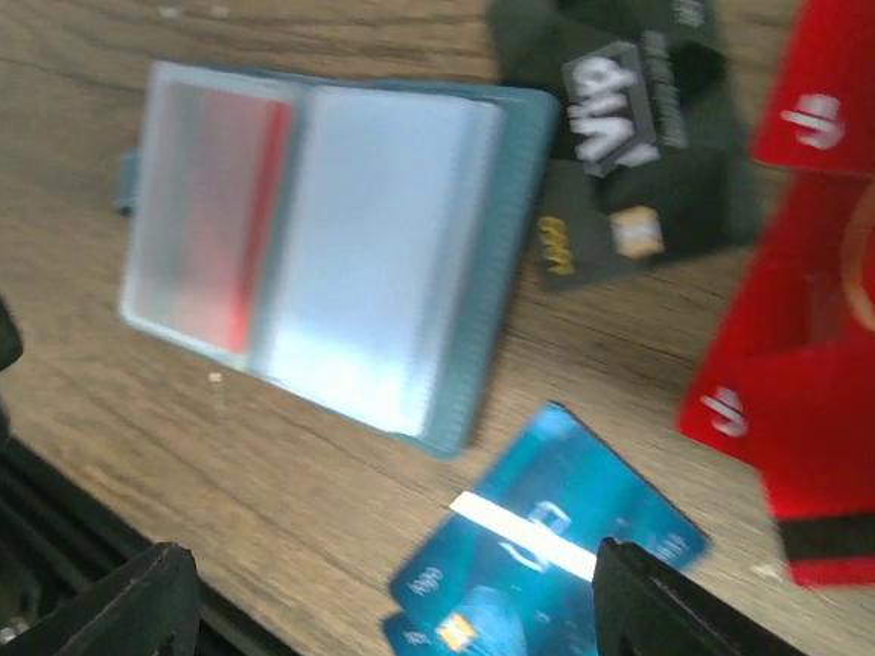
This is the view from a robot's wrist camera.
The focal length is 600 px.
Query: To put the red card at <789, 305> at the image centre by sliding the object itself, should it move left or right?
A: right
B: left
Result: B: left
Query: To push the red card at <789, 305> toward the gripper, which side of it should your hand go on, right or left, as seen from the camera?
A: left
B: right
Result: B: right
